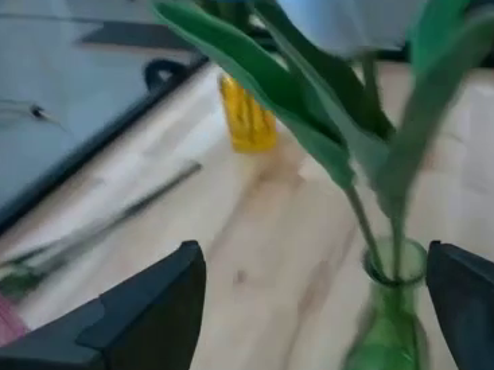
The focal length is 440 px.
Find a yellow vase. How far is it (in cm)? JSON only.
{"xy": [253, 132], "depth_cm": 54.3}
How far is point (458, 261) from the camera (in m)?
0.09
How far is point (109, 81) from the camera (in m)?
2.81
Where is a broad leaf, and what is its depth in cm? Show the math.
Pixel: (224, 43)
Endpoints: (253, 94), (279, 65)
Apparent size = √((279 − 253)² + (94 − 65)²) = 39 px
Real size ≈ 1.4 cm
Distance from the camera = focal length × real size / apparent size = 440 × 1.4 / 39 = 15.8 cm
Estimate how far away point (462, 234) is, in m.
0.41
